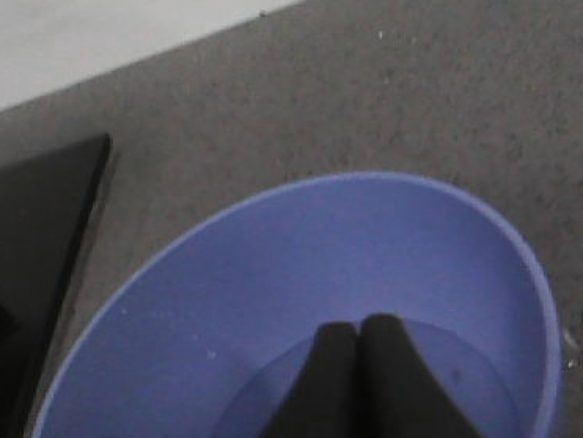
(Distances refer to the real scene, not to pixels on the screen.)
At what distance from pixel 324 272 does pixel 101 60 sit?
37.5cm

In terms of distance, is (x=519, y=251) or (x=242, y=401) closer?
(x=519, y=251)

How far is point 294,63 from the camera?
48.0 centimetres

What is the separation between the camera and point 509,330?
0.746ft

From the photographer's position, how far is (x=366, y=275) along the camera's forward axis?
0.271 m

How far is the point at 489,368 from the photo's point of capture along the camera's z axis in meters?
0.243

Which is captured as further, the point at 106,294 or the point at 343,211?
the point at 106,294

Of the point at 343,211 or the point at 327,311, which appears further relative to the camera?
the point at 327,311

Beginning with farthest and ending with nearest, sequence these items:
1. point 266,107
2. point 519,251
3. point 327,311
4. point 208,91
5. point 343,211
point 208,91 > point 266,107 > point 327,311 > point 343,211 > point 519,251

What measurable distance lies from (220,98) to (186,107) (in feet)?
0.082

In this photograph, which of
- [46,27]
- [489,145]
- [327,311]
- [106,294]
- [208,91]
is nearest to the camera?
[327,311]

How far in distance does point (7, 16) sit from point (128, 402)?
0.399 meters

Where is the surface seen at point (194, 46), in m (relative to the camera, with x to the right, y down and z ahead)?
(-0.070, -0.125, 0.556)

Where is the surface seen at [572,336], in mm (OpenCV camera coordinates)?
(97, 41, 261)

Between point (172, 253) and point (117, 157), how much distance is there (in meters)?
0.227

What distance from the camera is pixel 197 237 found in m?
0.274

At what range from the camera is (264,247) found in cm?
27.6

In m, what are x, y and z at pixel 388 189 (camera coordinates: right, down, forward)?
(0.031, -0.010, 0.245)

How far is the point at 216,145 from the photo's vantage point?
45.0 centimetres

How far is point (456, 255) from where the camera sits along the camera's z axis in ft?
0.787

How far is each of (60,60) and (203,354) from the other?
0.380 meters

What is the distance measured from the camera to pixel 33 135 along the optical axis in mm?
549
